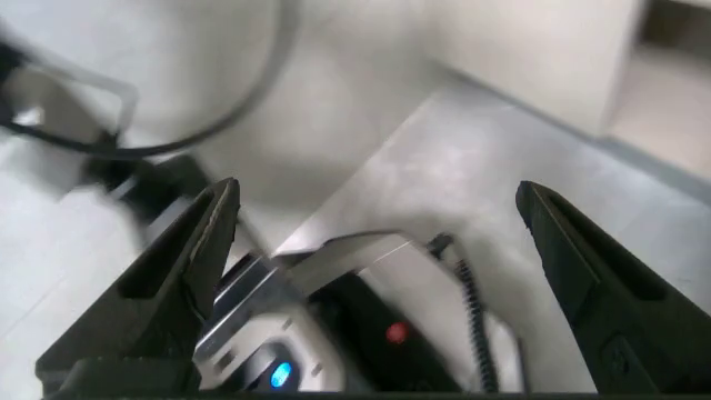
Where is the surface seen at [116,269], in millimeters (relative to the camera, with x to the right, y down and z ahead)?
(-493, 150, 749)

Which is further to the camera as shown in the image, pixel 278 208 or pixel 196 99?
pixel 278 208

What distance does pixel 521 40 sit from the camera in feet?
2.037

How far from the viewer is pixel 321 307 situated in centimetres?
65.3

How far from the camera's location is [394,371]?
0.540 metres

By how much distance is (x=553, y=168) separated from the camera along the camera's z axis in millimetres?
774

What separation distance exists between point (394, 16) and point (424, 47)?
0.441ft

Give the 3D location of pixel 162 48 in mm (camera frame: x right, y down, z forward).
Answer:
(-312, -245, 591)

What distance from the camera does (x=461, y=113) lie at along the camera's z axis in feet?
3.025

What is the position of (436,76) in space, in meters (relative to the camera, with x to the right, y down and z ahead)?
(0.221, -0.324, 0.963)

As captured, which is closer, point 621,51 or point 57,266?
point 621,51

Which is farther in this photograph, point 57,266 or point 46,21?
point 57,266

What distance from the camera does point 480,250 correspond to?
0.778 meters

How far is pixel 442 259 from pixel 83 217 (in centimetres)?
64.4

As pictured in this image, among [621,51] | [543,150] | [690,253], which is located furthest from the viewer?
[543,150]

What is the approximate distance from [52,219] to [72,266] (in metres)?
0.118

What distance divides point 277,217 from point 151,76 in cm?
46.3

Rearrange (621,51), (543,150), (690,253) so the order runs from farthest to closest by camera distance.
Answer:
(543,150)
(690,253)
(621,51)

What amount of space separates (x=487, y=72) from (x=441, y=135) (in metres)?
0.199

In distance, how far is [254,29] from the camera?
0.648m

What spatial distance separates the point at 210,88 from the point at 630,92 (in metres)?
0.770

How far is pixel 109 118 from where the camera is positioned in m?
0.611

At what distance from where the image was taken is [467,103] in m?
0.931
